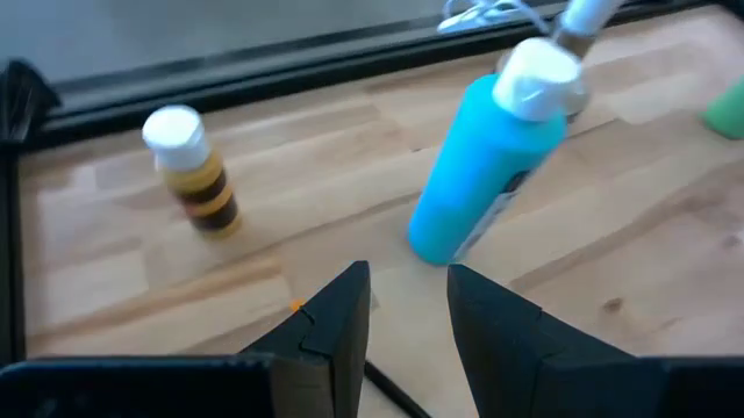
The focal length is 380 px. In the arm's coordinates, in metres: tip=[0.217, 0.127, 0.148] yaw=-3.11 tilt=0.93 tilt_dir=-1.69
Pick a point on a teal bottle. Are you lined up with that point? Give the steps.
Teal bottle: at (488, 163)
Spot straight below the gripper: (345, 370)
Gap right in the picture ≈ 0.047 m
Gap up in the picture ≈ 0.069 m
Picture right, in the arm's axes = (cos(yaw), sin(yaw)) = (cos(-3.11), sin(-3.11)) = (-1.000, -0.032)
Picture up, in the arm's axes = (-sin(yaw), cos(yaw)) = (0.032, -1.000)
Move = gap right * picture right + gap up * picture up = 0.047 * (-1.000, -0.032) + 0.069 * (0.032, -1.000) = (-0.045, -0.071) m
Goal = tip + move = (0.217, 0.127) + (-0.045, -0.071) = (0.172, 0.056) m
Length of the move = sqrt((-0.045)^2 + (-0.071)^2) = 0.084 m
Lined up (within 0.02 m)? 0.084 >= 0.02, so no
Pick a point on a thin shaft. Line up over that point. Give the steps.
Thin shaft: at (390, 389)
Spot straight below the gripper: (345, 370)
Gap right in the picture ≈ 0.028 m
Gap up in the picture ≈ -0.011 m
Picture right, in the arm's axes = (cos(yaw), sin(yaw)) = (cos(-3.11), sin(-3.11)) = (-1.000, -0.032)
Picture up, in the arm's axes = (-sin(yaw), cos(yaw)) = (0.032, -1.000)
Move = gap right * picture right + gap up * picture up = 0.028 * (-1.000, -0.032) + (-0.011) * (0.032, -1.000) = (-0.028, 0.010) m
Goal = tip + move = (0.217, 0.127) + (-0.028, 0.010) = (0.189, 0.137) m
Length of the move = sqrt((-0.028)^2 + 0.010^2) = 0.030 m
Already lined up (within 0.02 m)? 0.030 >= 0.02, so no
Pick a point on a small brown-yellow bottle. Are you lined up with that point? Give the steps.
Small brown-yellow bottle: at (192, 174)
Spot straight below the gripper: (345, 370)
Gap right in the picture ≈ -0.095 m
Gap up in the picture ≈ 0.083 m
Picture right, in the arm's axes = (cos(yaw), sin(yaw)) = (cos(-3.11), sin(-3.11)) = (-1.000, -0.032)
Picture up, in the arm's axes = (-sin(yaw), cos(yaw)) = (0.032, -1.000)
Move = gap right * picture right + gap up * picture up = -0.095 * (-1.000, -0.032) + 0.083 * (0.032, -1.000) = (0.098, -0.080) m
Goal = tip + move = (0.217, 0.127) + (0.098, -0.080) = (0.315, 0.047) m
Length of the move = sqrt(0.098^2 + (-0.080)^2) = 0.127 m
Lined up (within 0.02 m)? 0.127 >= 0.02, so no
